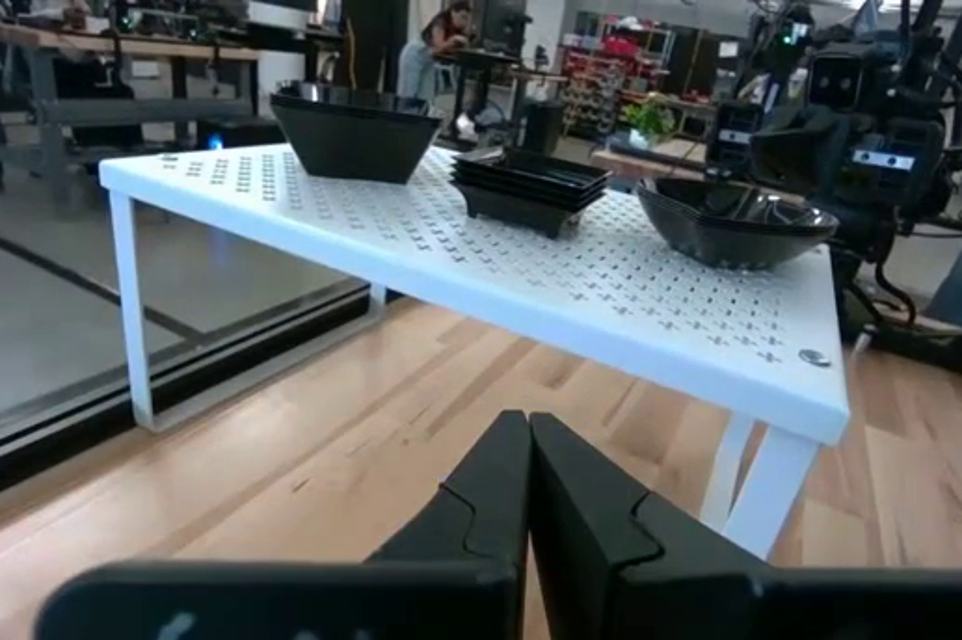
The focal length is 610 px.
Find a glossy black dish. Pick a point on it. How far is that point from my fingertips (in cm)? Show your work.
Where the fingertips would meet: pixel (536, 446), depth ~ 11.0 cm
Glossy black dish: pixel (361, 133), depth ~ 29.8 cm
Forward = object depth - fingertip depth = 29.8 - 11.0 = 18.8 cm
Right of the fingertips ~ -6.9 cm
Down from the fingertips ~ -12.2 cm
Total distance = sqrt(forward**2 + right**2 + down**2) = sqrt(18.8**2 + (-6.9)**2 + (-12.2)**2) = 23.4 cm
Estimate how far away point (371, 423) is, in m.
0.384
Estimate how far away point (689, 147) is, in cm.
190.0
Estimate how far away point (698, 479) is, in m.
0.384
